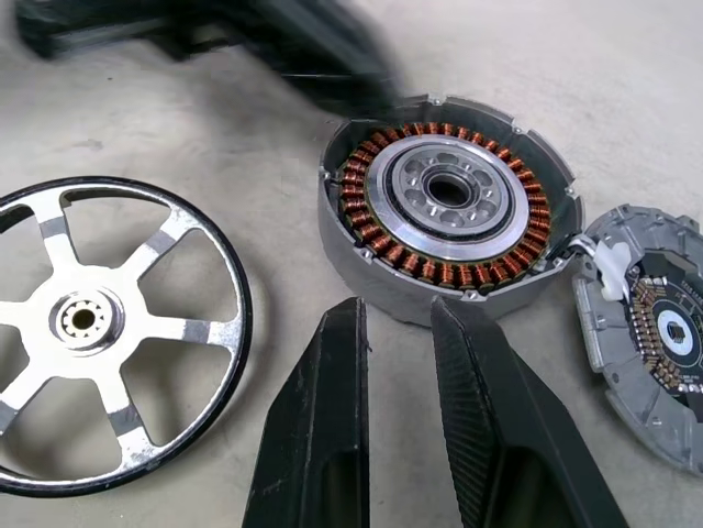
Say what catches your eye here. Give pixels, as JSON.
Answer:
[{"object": "rotor", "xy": [92, 331]}, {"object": "lid", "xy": [647, 331]}]

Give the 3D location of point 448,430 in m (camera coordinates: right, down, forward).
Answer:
(0.015, 0.024, 0.064)

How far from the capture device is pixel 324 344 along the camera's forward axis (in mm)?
69

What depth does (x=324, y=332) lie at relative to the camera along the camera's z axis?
0.076 metres

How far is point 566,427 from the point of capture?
0.053m

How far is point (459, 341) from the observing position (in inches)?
2.72

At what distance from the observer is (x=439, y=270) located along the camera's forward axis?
0.090 metres

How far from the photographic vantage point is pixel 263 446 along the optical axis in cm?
6.1

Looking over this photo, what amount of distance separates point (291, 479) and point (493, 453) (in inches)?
0.92

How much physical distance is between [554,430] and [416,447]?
0.062 feet

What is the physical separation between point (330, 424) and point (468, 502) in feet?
0.067

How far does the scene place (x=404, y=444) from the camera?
2.45 inches

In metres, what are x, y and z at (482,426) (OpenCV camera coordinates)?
(0.017, 0.020, 0.053)

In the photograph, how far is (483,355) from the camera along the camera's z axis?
0.061 meters

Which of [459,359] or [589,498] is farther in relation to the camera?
[459,359]
